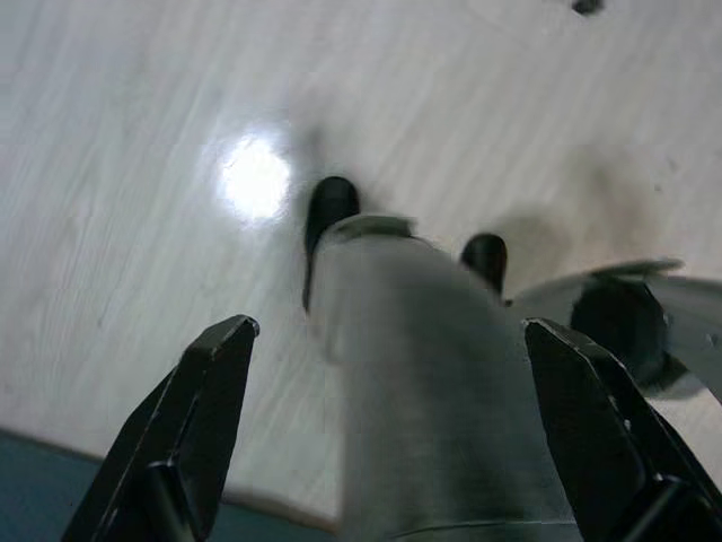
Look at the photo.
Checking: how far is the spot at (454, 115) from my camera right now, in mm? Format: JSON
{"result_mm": 599}

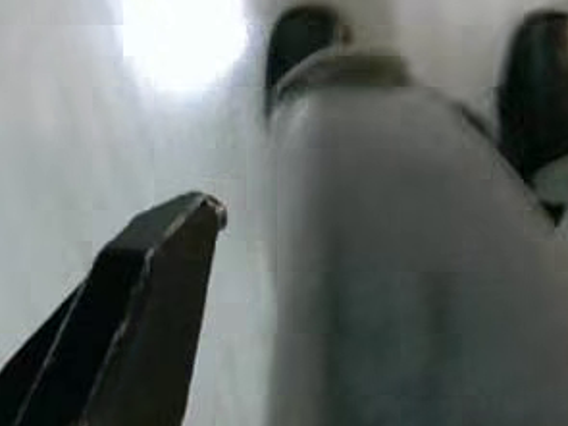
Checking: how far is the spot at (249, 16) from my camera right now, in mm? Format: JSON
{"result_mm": 581}

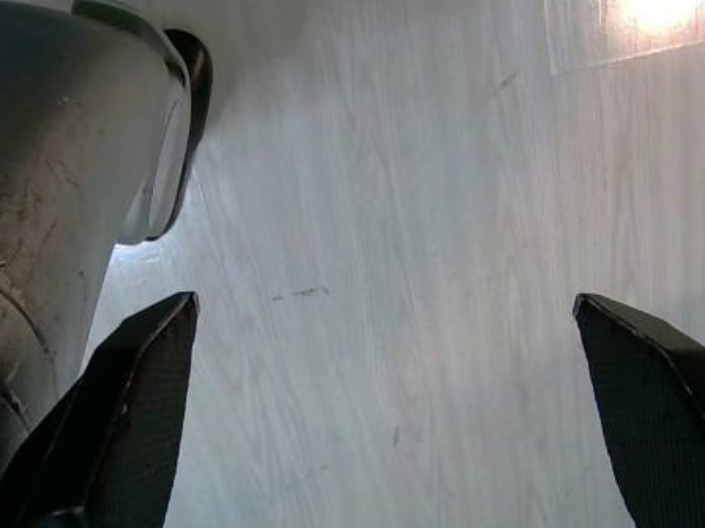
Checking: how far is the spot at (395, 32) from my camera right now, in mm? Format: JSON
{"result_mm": 549}

